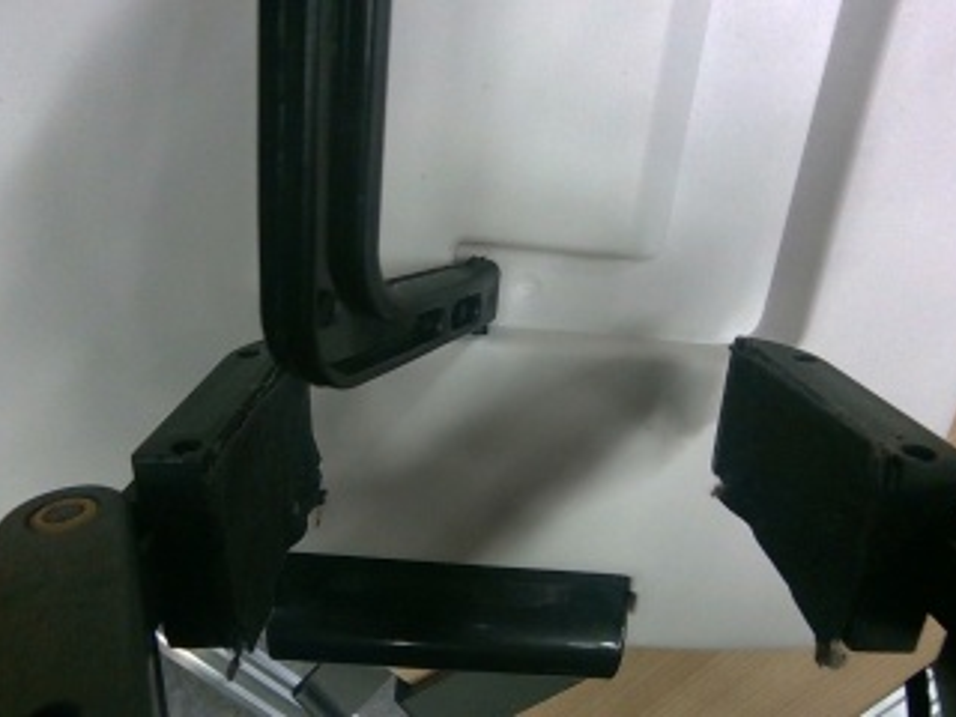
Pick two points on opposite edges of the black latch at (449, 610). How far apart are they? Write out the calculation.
Actual span ≈ 2.0 cm
Endpoints: (445, 668), (453, 567)
Span in the image = √((453 − 445)² + (668 − 567)²) = 101 px
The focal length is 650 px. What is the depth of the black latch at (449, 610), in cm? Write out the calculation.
Depth = focal length × actual span ÷ span in the image = 650 × 2.0 ÷ 101 = 12.9 cm
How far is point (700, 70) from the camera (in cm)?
10.1
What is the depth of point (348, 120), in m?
0.064
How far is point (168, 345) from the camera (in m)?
0.092
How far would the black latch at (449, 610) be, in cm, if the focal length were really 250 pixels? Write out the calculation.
Depth = focal length × actual span ÷ span in the image = 250 × 2.0 ÷ 101 = 5.0 cm
